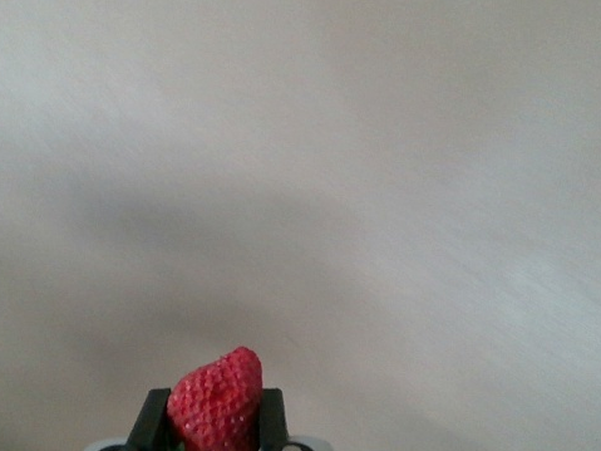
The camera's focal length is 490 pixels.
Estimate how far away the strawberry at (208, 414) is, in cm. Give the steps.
Real size ~ 2.6 cm
Opposite edges: (167, 414), (257, 414)
Size in pixels = 257 - 167 = 90 px
Distance = focal length * real size / size in pixels = 490 * 2.6 / 90 = 14.2 cm
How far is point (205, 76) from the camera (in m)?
0.256
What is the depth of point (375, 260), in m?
0.240
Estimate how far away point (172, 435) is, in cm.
14.1
